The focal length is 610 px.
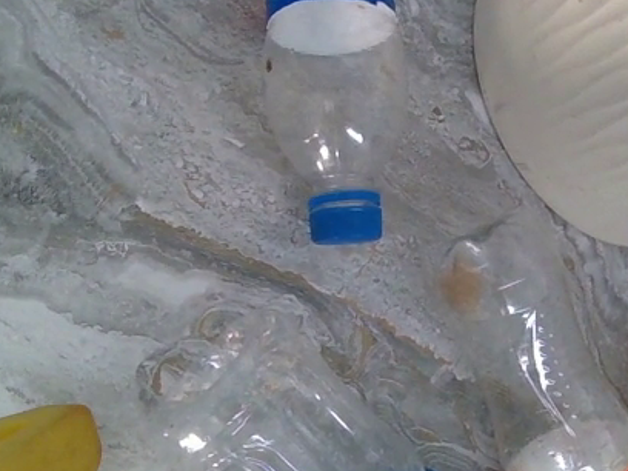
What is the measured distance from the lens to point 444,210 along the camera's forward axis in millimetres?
308

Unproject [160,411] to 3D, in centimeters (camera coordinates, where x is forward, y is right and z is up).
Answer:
(24.2, -5.8, -6.8)

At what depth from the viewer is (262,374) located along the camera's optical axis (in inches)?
10.19

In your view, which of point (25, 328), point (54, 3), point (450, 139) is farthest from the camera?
point (450, 139)

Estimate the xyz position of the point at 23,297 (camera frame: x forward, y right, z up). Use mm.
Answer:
(230, -104, -22)

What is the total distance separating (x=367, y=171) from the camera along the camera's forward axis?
0.250 meters

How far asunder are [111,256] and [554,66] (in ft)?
0.698

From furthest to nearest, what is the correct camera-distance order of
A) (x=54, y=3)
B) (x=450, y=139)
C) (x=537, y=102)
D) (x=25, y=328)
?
(x=450, y=139)
(x=537, y=102)
(x=54, y=3)
(x=25, y=328)

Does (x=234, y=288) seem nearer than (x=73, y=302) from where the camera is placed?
No

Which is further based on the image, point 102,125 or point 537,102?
point 537,102

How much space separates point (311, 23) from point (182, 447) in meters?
0.174

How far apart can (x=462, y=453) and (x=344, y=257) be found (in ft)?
0.365

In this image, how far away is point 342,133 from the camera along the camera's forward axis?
24.5 centimetres

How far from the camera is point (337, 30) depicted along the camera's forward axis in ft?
0.788

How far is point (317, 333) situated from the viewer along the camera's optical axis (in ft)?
0.890

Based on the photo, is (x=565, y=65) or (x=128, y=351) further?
(x=565, y=65)

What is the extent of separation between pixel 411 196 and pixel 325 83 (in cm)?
8.4

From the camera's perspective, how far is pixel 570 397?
290 millimetres

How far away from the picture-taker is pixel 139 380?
241 millimetres

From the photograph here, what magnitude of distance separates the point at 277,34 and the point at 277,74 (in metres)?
0.016

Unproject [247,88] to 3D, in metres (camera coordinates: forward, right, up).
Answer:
(0.276, -0.030, 0.067)

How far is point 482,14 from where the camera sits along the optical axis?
0.323 metres
